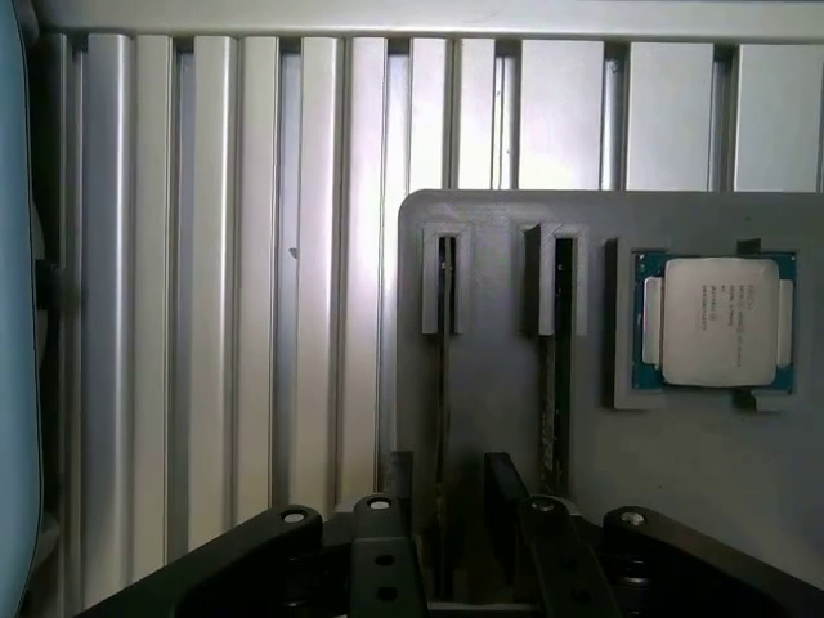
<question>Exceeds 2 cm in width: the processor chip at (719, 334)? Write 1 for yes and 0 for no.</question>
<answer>1</answer>
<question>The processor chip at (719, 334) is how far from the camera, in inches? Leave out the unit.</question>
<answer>6.5</answer>
